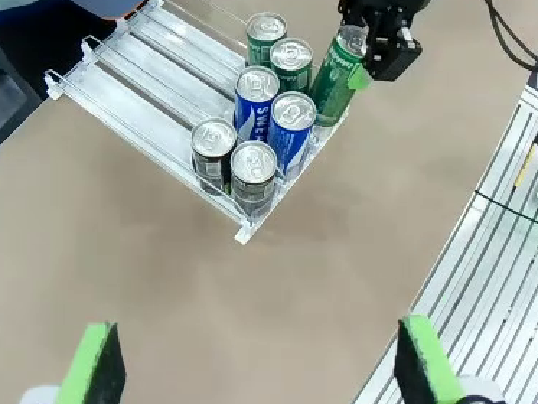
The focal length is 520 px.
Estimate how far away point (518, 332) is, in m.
0.75
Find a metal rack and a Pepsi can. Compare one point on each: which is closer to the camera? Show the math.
Metal rack: at (160, 77), depth ~ 76.0 cm
Pepsi can: at (292, 108), depth ~ 58.6 cm
Compare the depths: 58.6 < 76.0
Closer: Pepsi can
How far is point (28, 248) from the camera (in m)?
0.64
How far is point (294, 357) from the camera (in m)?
0.60
